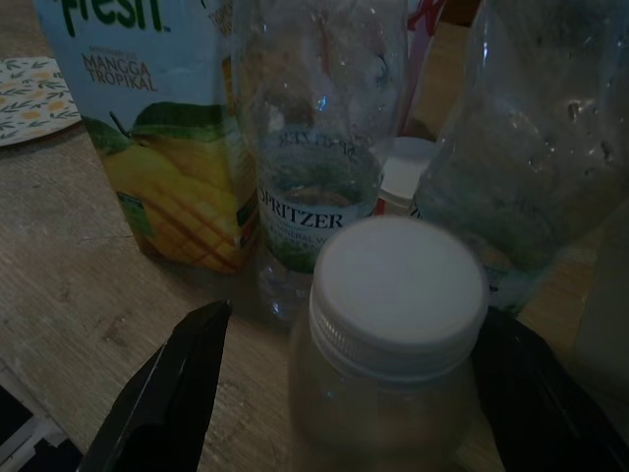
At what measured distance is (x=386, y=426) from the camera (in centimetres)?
9.2

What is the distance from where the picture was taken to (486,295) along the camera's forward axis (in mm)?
80

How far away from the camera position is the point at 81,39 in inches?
6.37

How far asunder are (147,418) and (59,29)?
0.17m

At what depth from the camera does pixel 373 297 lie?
77 millimetres

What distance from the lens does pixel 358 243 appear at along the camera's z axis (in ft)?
0.29

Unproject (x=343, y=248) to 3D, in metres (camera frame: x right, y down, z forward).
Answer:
(0.007, 0.004, 0.090)

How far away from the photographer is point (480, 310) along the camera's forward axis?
0.08 meters

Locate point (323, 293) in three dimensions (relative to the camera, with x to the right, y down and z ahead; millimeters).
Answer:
(2, 13, 83)

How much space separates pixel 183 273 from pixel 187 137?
10.8cm

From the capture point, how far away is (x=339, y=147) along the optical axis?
153 mm

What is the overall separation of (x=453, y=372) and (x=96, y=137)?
0.645 feet

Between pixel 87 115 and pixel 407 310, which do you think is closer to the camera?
pixel 407 310

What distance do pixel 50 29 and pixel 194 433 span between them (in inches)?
6.69

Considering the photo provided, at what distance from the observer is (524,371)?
0.07m

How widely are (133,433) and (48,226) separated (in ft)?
0.92

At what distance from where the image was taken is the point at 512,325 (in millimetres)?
80

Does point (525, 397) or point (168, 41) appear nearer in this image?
point (525, 397)

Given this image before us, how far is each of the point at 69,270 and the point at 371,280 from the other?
0.822 ft

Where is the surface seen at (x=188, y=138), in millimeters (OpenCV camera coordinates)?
(-58, -43, 182)

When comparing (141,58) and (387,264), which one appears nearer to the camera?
(387,264)
